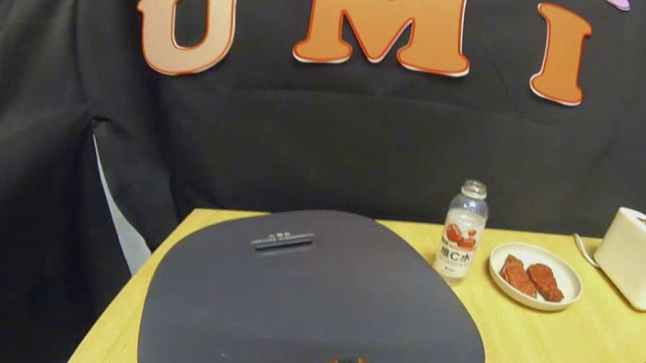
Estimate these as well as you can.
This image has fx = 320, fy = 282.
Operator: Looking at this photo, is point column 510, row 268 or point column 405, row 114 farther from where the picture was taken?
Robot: point column 405, row 114
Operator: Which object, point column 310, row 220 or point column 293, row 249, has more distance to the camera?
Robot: point column 310, row 220
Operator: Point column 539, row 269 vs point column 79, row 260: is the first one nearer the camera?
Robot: Yes.
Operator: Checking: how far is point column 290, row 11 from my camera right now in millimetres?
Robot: 562
